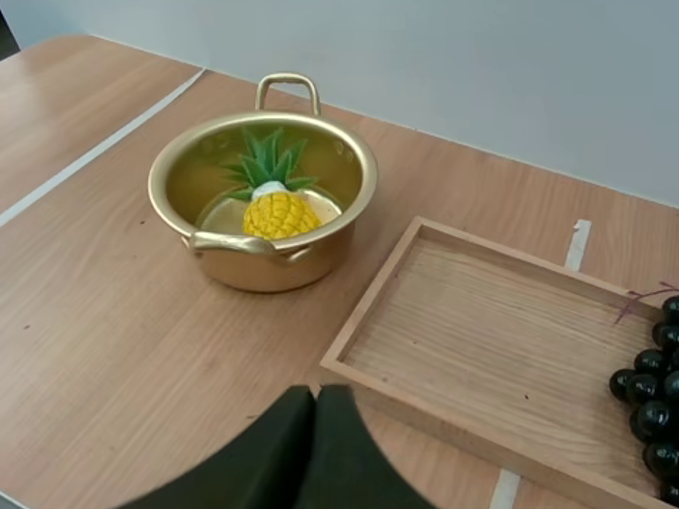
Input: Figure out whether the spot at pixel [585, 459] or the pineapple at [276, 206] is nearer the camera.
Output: The spot at pixel [585, 459] is closer.
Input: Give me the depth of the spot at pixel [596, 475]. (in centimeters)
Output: Its depth is about 30 cm.
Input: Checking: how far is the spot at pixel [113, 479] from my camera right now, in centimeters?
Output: It's 33 cm away.
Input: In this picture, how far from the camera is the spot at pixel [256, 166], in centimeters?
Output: It's about 44 cm away.
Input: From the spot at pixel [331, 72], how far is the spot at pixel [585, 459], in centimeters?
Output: approx 44 cm
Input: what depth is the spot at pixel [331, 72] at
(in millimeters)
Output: Somewhere near 579 mm.
